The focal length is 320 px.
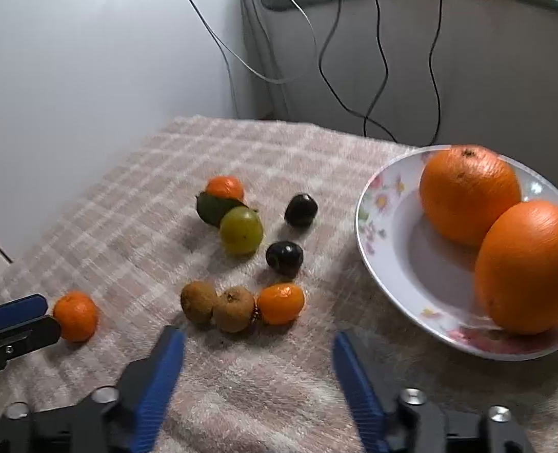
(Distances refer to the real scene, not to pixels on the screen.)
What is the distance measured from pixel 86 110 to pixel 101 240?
0.229 meters

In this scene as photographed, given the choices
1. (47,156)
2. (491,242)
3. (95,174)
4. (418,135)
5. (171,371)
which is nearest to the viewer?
(171,371)

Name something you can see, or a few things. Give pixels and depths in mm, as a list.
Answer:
- green fruit [241,230]: 226 mm
- flowered plate [386,248]: 190 mm
- small orange fruit [281,303]: 181 mm
- leaf [214,209]: 253 mm

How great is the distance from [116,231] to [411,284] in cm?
27.3

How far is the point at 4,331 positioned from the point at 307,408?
18.5 cm

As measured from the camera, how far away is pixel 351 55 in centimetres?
51.2

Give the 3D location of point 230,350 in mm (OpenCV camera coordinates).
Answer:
(-29, 76, 182)

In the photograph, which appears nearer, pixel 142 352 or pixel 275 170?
pixel 142 352

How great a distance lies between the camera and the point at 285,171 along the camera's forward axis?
308 millimetres

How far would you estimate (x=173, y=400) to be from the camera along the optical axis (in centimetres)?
15.9

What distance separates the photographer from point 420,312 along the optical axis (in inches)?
5.74

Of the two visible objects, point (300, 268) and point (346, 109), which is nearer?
point (300, 268)

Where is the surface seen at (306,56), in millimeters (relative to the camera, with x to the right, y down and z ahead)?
(61, -344, 571)

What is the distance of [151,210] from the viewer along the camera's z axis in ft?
1.006

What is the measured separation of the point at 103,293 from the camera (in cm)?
23.5

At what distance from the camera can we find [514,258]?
117mm

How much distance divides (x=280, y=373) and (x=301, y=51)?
60.1cm

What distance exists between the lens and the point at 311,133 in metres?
0.355
